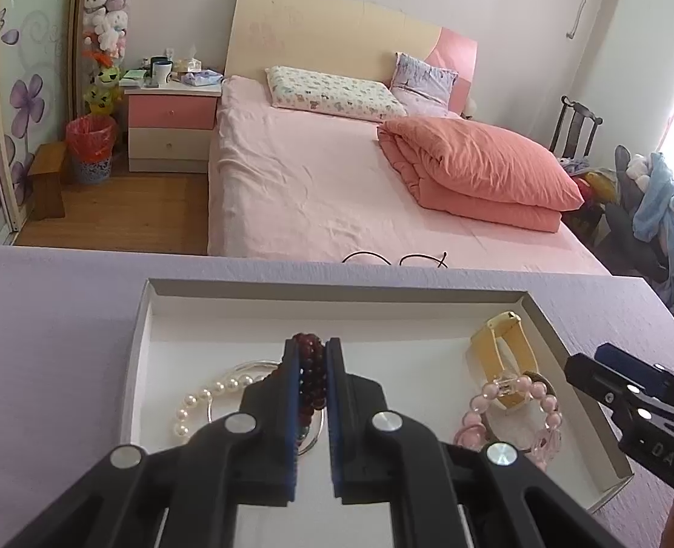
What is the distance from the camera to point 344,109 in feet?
5.191

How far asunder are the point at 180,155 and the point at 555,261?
1.716 metres

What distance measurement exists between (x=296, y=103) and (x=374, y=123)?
1.294 feet

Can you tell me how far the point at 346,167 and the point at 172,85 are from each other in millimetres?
990

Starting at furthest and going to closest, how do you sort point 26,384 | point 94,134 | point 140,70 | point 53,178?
point 140,70 > point 94,134 > point 53,178 > point 26,384

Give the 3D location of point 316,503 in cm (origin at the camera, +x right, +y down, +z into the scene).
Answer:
(-0.9, 12.5, 17.5)

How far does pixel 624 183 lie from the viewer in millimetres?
1564

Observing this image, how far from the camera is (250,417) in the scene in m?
0.076

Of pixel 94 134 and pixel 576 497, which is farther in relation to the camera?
pixel 94 134

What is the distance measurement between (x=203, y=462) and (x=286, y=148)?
49.74 inches

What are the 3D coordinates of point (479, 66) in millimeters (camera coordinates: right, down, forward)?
(988, -1382, 2100)

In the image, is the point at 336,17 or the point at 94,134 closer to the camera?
the point at 94,134

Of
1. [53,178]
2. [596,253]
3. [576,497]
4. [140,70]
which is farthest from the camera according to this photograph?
[596,253]

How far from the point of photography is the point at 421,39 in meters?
1.832

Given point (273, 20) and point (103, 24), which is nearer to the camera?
point (103, 24)

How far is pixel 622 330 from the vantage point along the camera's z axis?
393 millimetres

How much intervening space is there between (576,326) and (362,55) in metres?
1.939

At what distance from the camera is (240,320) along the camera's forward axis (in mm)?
248

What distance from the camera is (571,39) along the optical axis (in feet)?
6.753

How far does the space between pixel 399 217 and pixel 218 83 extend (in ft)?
3.928

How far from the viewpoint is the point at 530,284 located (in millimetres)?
407

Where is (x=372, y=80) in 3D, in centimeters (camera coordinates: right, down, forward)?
(21.8, -110.9, 193.3)

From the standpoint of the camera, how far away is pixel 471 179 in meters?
1.067
